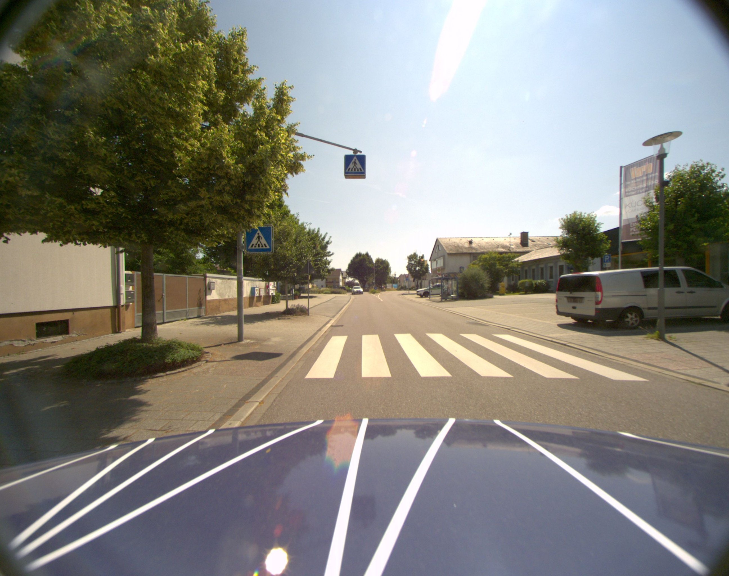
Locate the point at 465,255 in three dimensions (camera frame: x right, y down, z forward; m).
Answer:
(18.41, -6.55, 47.59)

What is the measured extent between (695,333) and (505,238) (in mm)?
49757

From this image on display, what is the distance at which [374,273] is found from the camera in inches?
2730

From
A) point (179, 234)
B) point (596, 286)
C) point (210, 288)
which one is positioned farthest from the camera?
point (210, 288)

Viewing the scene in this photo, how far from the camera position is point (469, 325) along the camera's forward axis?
11026 millimetres

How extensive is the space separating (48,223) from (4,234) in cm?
62

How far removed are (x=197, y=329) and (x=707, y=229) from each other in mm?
18386

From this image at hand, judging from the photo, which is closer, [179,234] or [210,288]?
[179,234]

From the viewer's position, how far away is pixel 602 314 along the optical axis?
7.77m

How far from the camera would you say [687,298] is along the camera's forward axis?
7.88m

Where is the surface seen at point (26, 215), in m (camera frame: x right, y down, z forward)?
(-3.73, -0.82, 2.81)

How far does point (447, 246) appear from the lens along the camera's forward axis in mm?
49067

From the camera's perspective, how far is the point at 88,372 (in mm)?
4149

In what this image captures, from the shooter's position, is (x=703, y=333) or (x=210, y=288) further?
(x=210, y=288)

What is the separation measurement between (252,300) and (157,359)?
1291cm

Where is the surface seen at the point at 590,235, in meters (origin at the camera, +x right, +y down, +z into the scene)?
(12.64, -3.10, 14.43)

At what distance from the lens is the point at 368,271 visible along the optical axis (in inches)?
2643

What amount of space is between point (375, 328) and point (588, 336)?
685cm

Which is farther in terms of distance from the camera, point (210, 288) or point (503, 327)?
point (210, 288)

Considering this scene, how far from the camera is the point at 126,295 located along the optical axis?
808 cm

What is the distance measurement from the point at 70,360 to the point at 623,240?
2042 centimetres

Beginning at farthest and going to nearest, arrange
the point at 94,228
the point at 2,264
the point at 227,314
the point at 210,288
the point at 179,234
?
the point at 227,314 > the point at 210,288 > the point at 2,264 > the point at 179,234 > the point at 94,228

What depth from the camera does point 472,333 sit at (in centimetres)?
894
